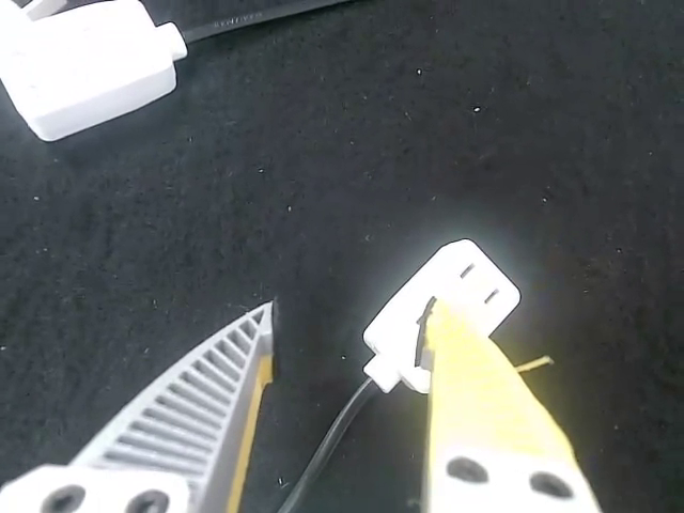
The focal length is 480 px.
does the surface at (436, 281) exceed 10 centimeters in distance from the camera yes
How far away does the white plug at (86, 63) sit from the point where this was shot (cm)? roughly 15.9 centimeters
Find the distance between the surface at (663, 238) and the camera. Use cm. roughly 20.7 centimeters
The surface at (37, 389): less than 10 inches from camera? yes
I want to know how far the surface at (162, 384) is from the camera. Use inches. roughly 3.8 inches
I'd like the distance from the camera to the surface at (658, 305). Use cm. roughly 20.0 centimeters
